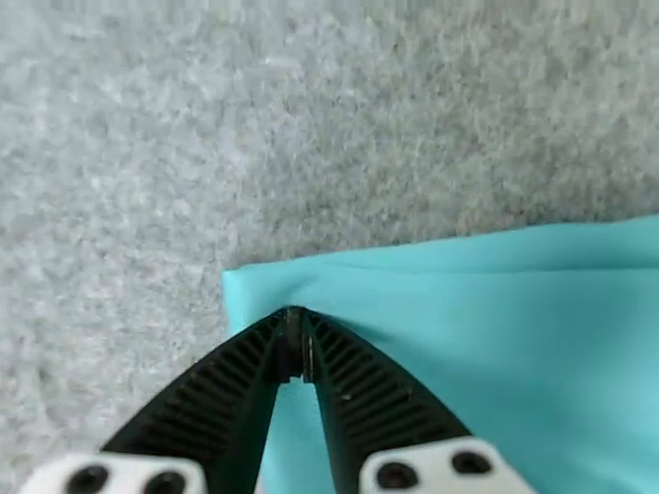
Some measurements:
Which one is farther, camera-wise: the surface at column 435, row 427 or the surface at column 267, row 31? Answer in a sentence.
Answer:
Of the surface at column 435, row 427 and the surface at column 267, row 31, the more remote from the camera is the surface at column 267, row 31.
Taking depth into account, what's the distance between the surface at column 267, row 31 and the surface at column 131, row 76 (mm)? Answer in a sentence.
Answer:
The vector from the surface at column 267, row 31 to the surface at column 131, row 76 has a length of 34 millimeters.
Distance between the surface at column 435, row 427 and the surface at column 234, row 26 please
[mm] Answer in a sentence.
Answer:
The real-world distance between the surface at column 435, row 427 and the surface at column 234, row 26 is approximately 96 millimeters.
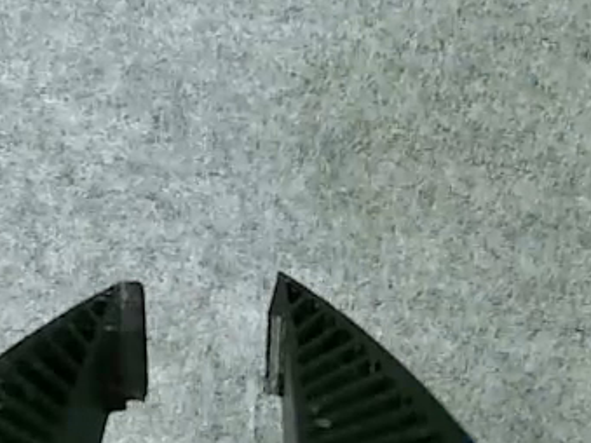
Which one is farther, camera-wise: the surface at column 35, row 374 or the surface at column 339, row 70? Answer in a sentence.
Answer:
Of the surface at column 35, row 374 and the surface at column 339, row 70, the more remote from the camera is the surface at column 339, row 70.
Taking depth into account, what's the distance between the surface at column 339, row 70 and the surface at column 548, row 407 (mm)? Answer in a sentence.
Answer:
The vector from the surface at column 339, row 70 to the surface at column 548, row 407 has a length of 103 millimeters.
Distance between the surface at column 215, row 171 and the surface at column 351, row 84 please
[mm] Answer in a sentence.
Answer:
The real-world distance between the surface at column 215, row 171 and the surface at column 351, row 84 is approximately 41 millimeters.
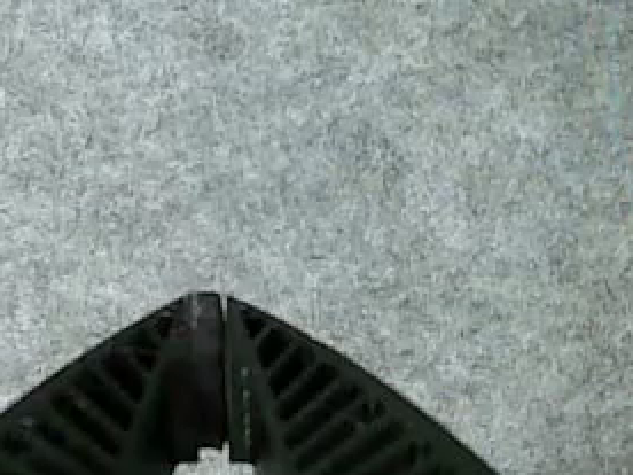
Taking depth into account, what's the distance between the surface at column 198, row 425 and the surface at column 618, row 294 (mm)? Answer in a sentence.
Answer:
The vector from the surface at column 198, row 425 to the surface at column 618, row 294 has a length of 157 millimeters.
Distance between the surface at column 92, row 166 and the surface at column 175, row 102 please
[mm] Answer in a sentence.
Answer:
The real-world distance between the surface at column 92, row 166 and the surface at column 175, row 102 is approximately 26 millimeters.
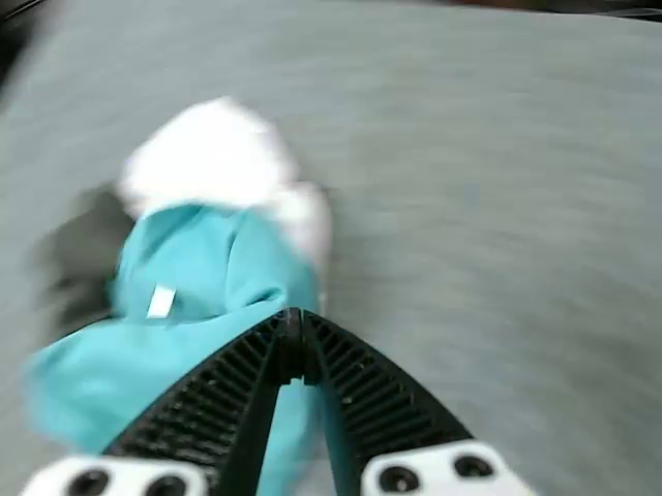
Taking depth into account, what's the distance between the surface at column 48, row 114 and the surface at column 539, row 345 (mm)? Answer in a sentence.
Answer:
The vector from the surface at column 48, row 114 to the surface at column 539, row 345 has a length of 506 millimeters.
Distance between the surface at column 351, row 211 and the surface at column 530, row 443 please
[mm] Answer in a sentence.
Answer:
The real-world distance between the surface at column 351, row 211 and the surface at column 530, row 443 is approximately 208 millimeters.
